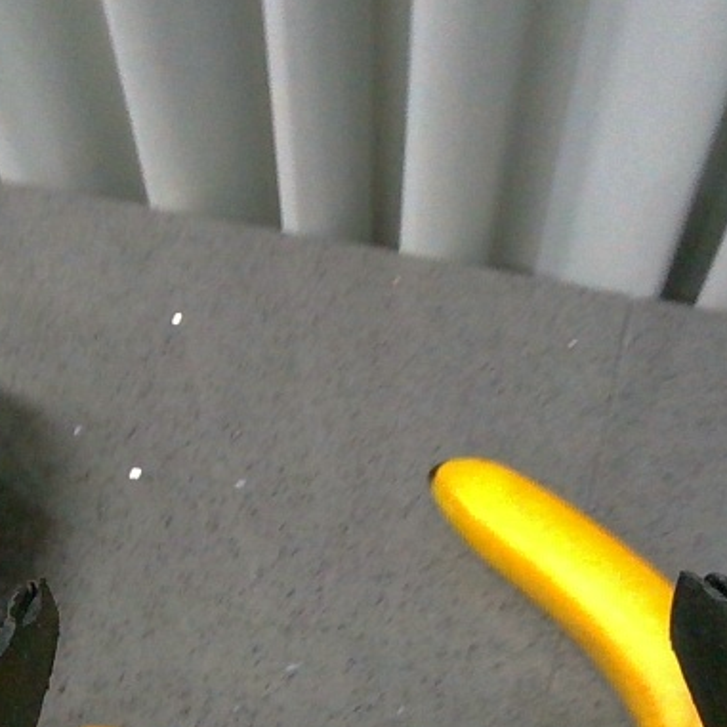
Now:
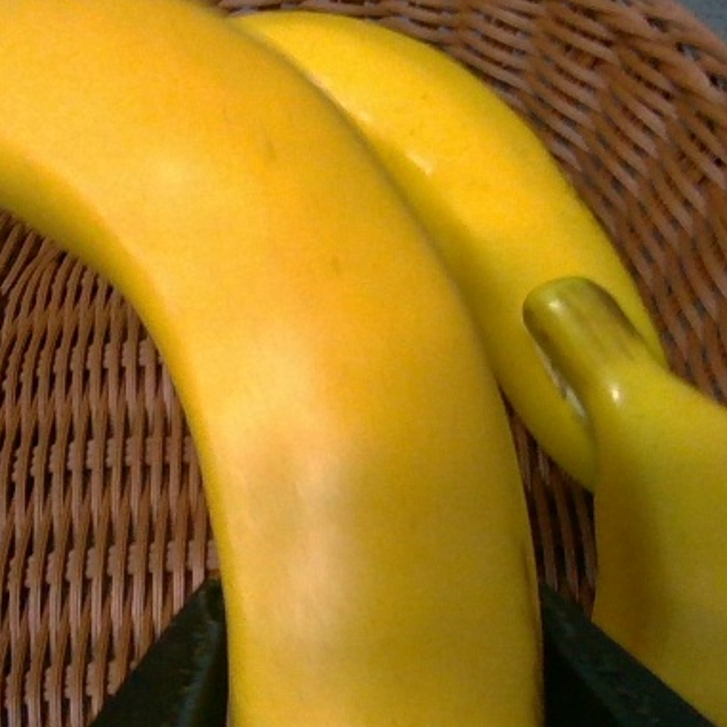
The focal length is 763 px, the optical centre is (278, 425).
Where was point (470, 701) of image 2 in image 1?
out of view
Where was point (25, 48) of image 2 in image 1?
out of view
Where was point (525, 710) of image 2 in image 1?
moved
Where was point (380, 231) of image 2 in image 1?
out of view
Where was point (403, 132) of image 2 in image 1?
out of view
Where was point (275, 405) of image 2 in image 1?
out of view
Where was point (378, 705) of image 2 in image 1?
out of view
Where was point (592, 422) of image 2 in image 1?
out of view
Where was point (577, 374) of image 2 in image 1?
out of view
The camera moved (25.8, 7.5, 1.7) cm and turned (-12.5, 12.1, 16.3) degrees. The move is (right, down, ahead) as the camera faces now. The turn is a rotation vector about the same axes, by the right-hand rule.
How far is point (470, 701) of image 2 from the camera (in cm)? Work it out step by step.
Same point in image 1: out of view, so can't triangulate
Depth by eye ~ 7.3 cm
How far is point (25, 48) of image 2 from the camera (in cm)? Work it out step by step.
Same point in image 1: out of view, so can't triangulate
Depth by eye ~ 8.9 cm
